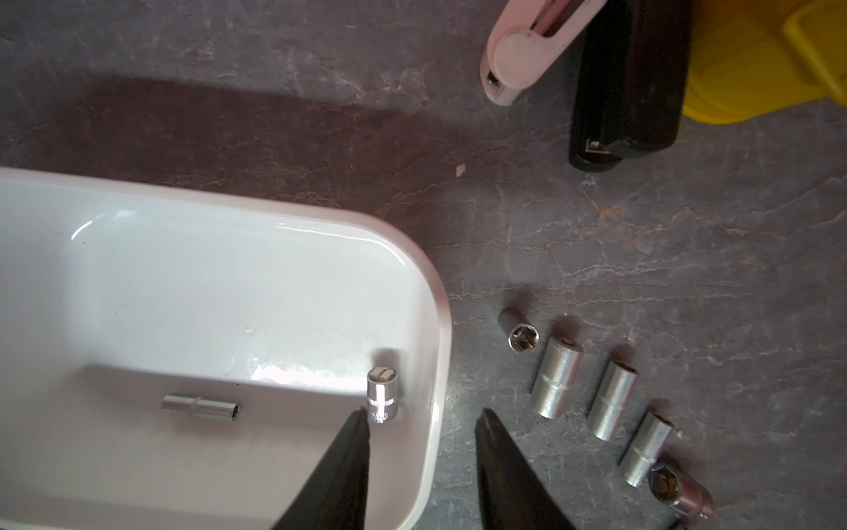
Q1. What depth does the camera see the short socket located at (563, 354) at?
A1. 18.4 cm

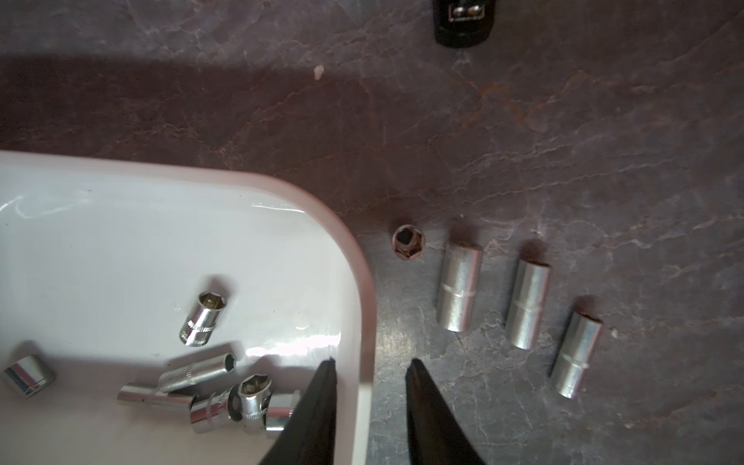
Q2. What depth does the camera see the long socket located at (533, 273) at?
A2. 14.7 cm

